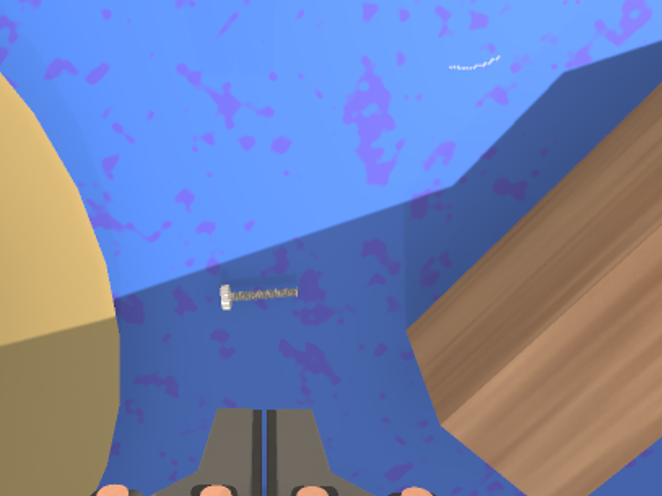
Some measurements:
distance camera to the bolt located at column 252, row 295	216 mm
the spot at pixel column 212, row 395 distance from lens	231 mm
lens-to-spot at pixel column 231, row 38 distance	198 mm
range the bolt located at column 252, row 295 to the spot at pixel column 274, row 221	22 mm
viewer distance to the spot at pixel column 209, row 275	218 mm
